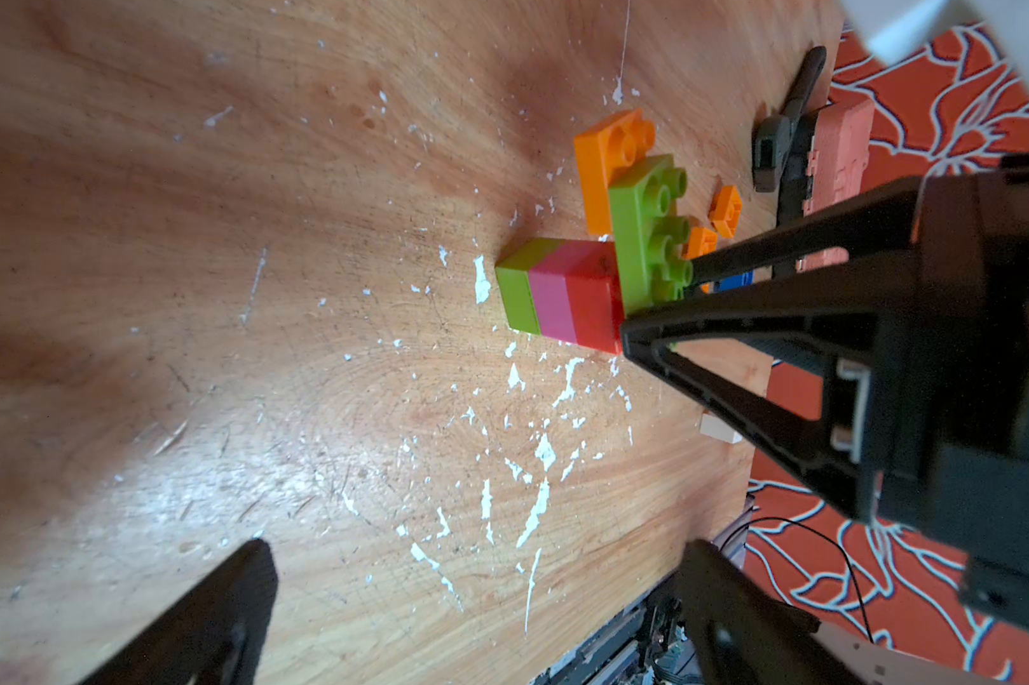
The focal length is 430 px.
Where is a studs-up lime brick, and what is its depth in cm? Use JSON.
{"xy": [647, 226], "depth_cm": 14.8}
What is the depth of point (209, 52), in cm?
11.1
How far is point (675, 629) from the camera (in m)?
0.441
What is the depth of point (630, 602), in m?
0.376
